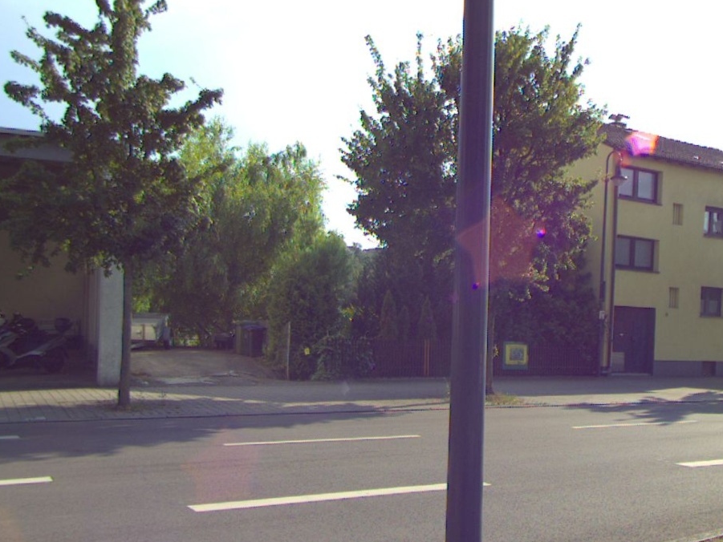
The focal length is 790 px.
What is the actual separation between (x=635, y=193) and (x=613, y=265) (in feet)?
8.92

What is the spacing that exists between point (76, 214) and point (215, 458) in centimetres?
749

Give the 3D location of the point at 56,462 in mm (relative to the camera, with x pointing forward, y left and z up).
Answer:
(8374, 3198, -1943)

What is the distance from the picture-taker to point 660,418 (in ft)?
44.4

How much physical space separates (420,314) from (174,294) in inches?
403

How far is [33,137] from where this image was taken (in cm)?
1420

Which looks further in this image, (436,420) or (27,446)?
(436,420)

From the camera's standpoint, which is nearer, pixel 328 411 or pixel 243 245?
pixel 328 411

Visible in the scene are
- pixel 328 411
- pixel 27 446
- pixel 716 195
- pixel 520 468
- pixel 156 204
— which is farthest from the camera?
pixel 716 195

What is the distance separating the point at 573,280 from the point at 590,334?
6.42ft

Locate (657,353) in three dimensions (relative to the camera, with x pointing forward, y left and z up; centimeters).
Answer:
(2633, -1011, -269)

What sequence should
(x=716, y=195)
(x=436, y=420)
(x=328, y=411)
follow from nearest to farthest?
(x=436, y=420)
(x=328, y=411)
(x=716, y=195)

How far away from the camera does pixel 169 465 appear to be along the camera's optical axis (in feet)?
26.8

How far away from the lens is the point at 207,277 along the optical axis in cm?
2703

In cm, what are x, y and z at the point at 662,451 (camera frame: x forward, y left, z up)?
(967, -381, -220)

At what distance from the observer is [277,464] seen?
336 inches

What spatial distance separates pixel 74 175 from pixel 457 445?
8236 mm

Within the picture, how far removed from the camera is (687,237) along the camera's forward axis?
88.8 feet

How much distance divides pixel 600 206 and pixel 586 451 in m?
16.6

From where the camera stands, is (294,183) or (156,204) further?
(294,183)

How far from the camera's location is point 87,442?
9.83 metres

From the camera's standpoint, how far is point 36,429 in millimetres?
10960

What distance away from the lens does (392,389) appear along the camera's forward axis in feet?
58.7
